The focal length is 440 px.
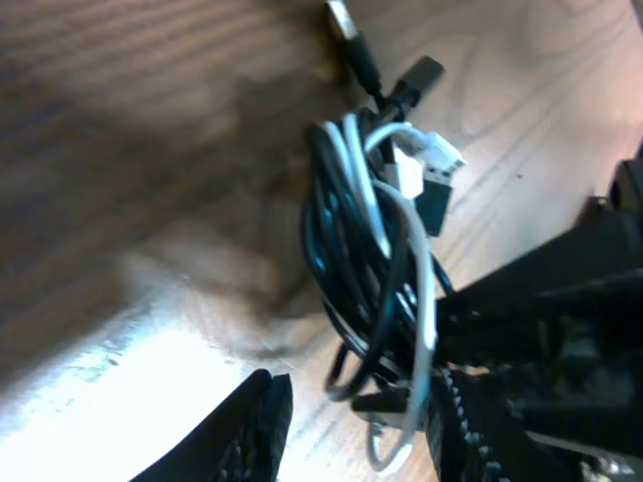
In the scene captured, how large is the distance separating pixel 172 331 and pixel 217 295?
0.052 ft

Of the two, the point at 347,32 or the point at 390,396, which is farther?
the point at 347,32

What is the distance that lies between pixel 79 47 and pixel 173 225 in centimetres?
4.4

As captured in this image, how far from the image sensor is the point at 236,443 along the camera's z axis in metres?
0.07

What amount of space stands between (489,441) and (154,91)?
10.5 centimetres

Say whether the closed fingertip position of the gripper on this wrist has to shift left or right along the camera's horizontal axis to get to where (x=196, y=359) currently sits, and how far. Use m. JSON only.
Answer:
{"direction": "left", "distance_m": 0.042}

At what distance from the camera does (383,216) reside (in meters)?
0.11

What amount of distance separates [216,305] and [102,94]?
2.40 inches

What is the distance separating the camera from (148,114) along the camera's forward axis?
0.359ft

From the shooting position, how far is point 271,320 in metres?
0.14

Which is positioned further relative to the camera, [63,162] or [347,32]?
[347,32]

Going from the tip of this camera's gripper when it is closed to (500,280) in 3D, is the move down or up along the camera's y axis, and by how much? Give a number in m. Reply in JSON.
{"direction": "up", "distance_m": 0.024}

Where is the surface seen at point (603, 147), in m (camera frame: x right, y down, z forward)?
(0.296, -0.098, 0.431)

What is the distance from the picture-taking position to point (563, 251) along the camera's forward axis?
10.0 centimetres

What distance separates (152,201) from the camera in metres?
0.11

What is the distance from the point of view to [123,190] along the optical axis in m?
0.11

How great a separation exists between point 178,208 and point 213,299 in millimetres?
28

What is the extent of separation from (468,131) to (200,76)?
0.15m

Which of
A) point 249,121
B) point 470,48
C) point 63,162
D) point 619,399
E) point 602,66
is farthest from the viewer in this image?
point 602,66

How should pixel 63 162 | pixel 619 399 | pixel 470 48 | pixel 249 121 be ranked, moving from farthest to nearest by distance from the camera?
pixel 470 48 > pixel 249 121 > pixel 63 162 > pixel 619 399

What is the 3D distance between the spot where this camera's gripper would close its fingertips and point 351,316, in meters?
0.02

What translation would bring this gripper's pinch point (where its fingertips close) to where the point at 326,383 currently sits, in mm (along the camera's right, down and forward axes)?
(-5, 19, 67)

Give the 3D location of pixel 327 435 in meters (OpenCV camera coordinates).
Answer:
(0.003, 0.075, 0.168)

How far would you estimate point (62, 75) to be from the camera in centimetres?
9.6

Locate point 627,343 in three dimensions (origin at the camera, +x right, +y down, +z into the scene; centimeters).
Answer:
(7.8, 2.6, 10.4)

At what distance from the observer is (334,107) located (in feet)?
0.50

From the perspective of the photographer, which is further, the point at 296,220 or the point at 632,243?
the point at 296,220
